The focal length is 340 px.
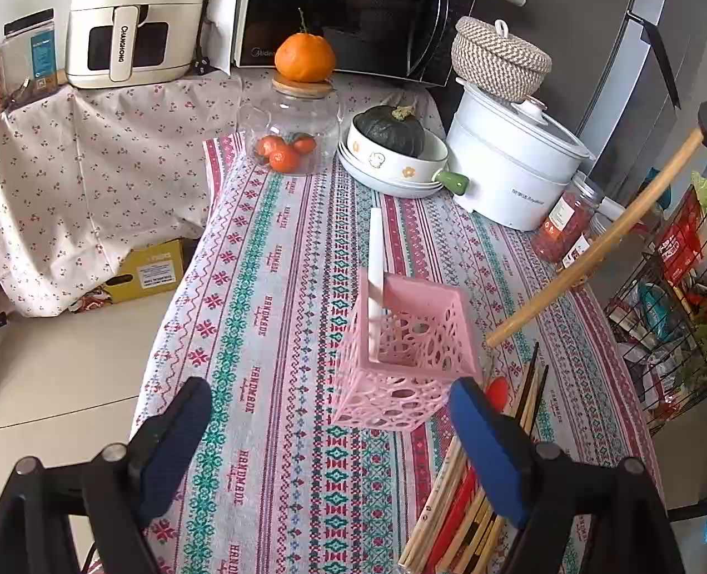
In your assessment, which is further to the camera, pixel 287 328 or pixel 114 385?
pixel 114 385

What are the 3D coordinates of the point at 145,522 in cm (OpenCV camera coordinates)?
(-4.5, 5.2, 5.1)

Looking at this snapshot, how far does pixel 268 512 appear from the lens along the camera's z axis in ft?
0.620

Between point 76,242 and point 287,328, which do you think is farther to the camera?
point 76,242

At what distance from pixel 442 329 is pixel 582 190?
0.355m

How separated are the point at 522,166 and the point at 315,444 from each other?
434mm

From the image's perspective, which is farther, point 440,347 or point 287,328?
point 287,328

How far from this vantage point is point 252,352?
269mm

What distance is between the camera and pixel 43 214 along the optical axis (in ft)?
1.260

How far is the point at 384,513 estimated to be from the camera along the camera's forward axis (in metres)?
0.208

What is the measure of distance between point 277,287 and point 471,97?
0.392 metres

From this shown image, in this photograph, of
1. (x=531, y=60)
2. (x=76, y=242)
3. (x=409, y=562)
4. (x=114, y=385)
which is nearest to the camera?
(x=409, y=562)

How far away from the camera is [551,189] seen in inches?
17.33

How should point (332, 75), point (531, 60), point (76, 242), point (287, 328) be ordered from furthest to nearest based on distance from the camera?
1. point (332, 75)
2. point (76, 242)
3. point (531, 60)
4. point (287, 328)

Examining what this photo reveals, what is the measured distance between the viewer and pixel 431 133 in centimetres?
50.6

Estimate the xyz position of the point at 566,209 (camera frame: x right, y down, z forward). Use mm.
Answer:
(323, -117, 436)

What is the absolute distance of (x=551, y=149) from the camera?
1.273 ft

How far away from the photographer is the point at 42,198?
376mm

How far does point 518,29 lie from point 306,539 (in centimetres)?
97.0

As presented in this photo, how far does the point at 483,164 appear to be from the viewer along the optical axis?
0.453 m

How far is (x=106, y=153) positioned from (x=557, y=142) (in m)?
0.684

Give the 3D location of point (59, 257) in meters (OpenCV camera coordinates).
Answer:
(-0.489, -0.052, 0.415)

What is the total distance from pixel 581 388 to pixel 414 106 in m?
0.651
